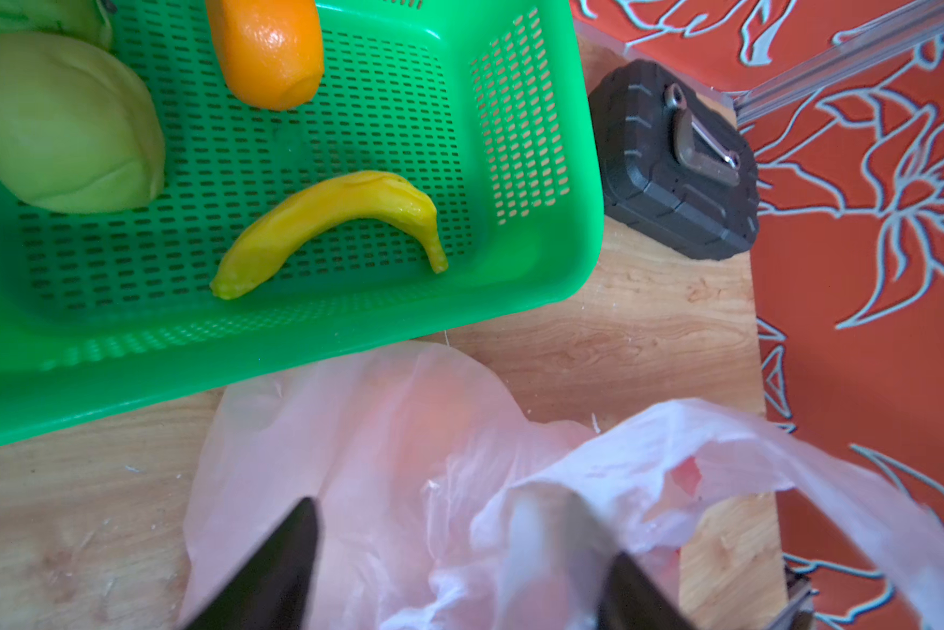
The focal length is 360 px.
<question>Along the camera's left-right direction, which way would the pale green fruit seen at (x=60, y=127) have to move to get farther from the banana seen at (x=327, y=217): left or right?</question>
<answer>left</answer>
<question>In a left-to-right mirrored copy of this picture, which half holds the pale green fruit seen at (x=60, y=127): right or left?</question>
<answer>right</answer>
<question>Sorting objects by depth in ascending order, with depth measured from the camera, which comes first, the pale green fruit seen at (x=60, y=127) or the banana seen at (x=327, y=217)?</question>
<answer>the pale green fruit</answer>
